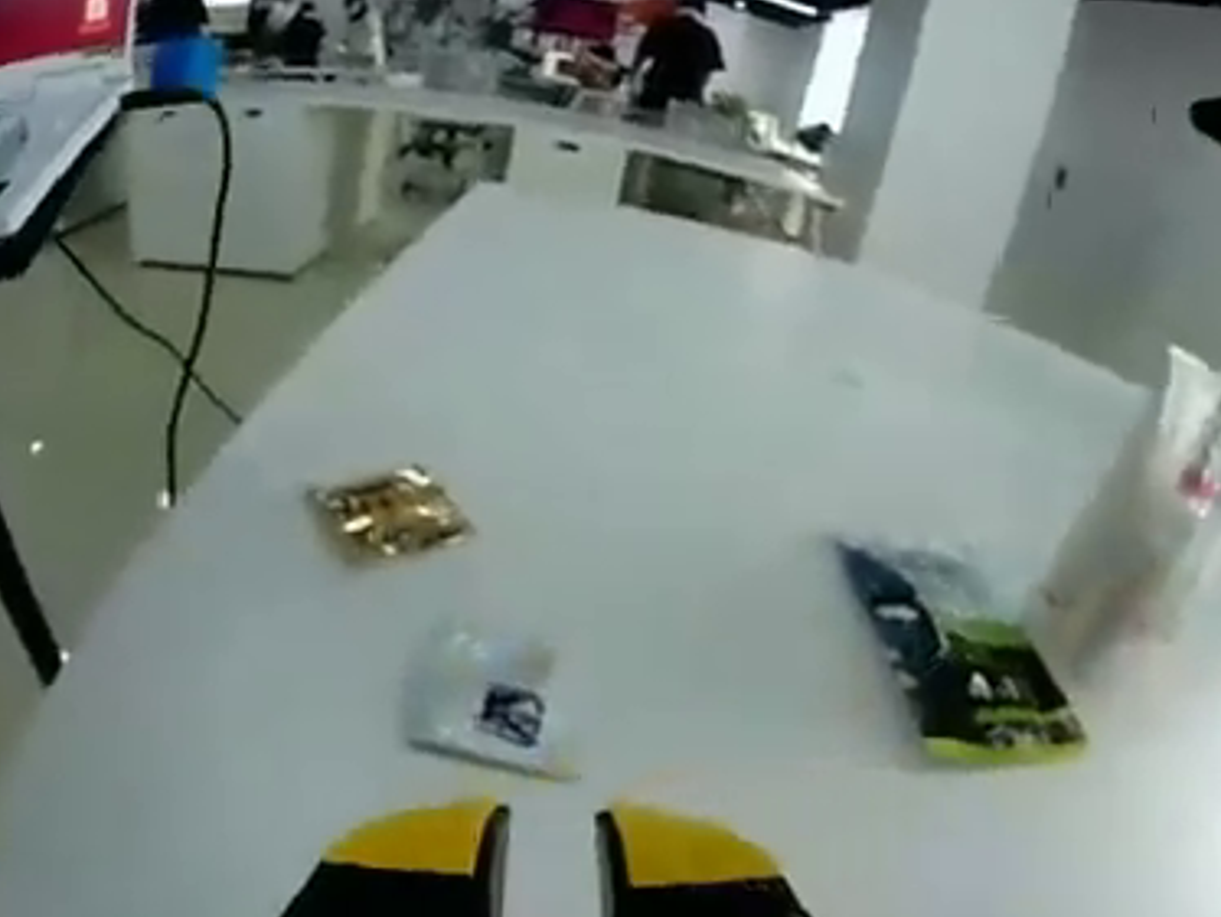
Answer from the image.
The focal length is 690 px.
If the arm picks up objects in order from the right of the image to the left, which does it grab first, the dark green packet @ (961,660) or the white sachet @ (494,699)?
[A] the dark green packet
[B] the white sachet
[A] the dark green packet
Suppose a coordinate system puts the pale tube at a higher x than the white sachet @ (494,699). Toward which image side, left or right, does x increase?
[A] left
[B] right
[B] right
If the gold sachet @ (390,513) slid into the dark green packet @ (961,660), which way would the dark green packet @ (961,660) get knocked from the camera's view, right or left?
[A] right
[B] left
[A] right
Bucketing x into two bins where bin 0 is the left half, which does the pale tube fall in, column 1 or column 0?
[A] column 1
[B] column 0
[A] column 1
